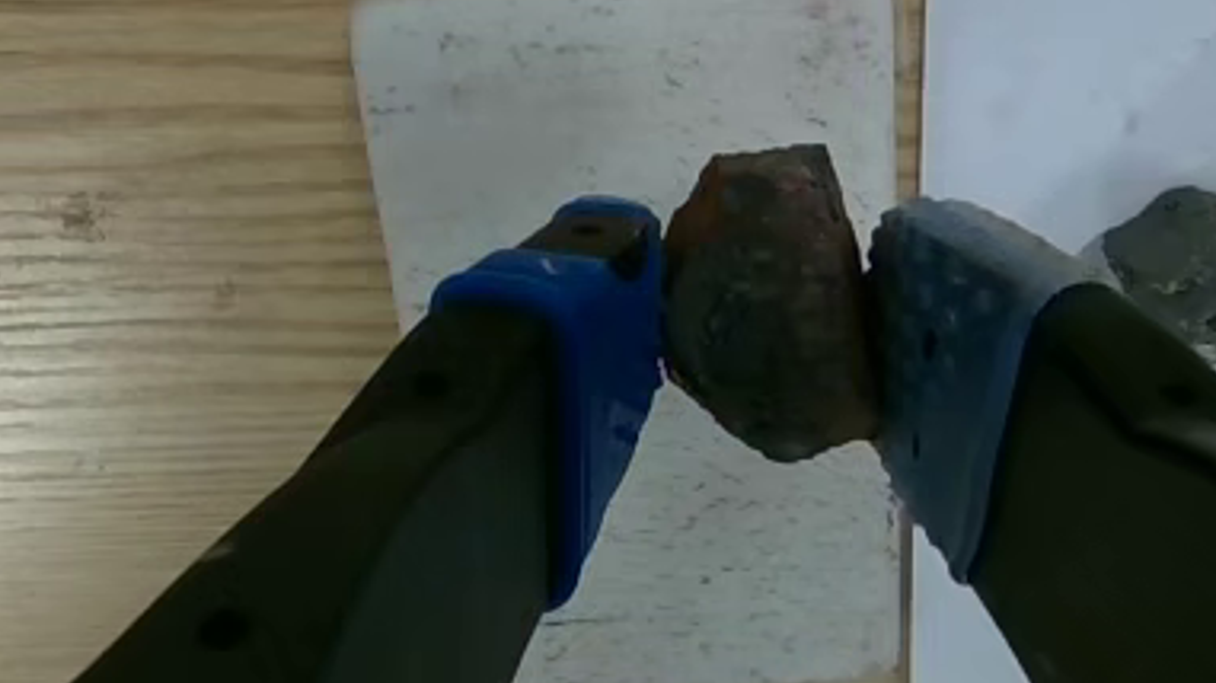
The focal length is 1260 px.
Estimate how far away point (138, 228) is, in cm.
16.5
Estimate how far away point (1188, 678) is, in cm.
9.1
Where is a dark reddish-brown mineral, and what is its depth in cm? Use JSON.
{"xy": [764, 292], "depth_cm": 13.0}
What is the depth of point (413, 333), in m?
0.111
